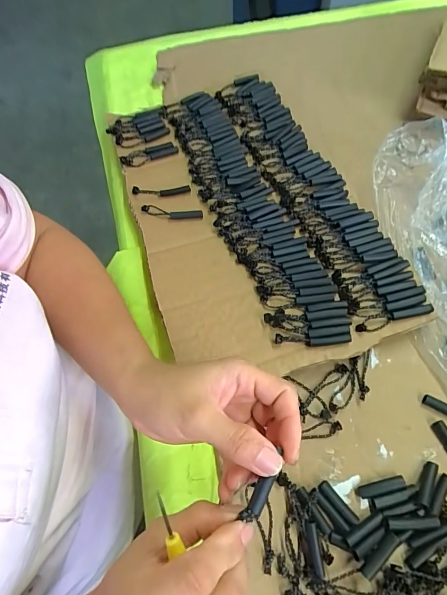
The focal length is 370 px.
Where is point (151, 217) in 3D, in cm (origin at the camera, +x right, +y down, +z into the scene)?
(-8.4, -9.4, 42.9)

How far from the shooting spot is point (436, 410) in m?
0.323

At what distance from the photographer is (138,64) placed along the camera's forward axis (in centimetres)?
58.6

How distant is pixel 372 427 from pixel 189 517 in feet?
0.626

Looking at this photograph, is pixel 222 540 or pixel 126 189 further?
pixel 126 189

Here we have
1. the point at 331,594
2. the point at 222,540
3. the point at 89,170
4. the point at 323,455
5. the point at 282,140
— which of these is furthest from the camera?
the point at 89,170

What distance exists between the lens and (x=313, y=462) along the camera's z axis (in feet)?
1.036

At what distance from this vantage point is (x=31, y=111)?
1.660 metres

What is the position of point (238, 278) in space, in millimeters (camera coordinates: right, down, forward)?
(16, -20, 384)

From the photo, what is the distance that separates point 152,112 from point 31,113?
1.497 meters

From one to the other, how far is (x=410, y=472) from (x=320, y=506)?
0.081m

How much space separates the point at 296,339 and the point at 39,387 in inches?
8.46

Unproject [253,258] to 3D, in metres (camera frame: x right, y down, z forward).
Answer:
(0.031, -0.041, 0.389)

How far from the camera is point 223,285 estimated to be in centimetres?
38.1

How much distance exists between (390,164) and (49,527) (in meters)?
0.484

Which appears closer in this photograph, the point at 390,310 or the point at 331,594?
the point at 331,594

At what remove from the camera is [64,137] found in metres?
1.643

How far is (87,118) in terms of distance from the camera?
163.7cm

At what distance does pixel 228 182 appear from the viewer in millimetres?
439

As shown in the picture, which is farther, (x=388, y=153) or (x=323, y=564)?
(x=388, y=153)

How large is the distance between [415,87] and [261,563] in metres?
0.582

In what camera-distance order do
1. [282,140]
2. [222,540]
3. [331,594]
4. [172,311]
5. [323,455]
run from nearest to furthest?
[222,540], [331,594], [323,455], [172,311], [282,140]

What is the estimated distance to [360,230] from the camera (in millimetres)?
390
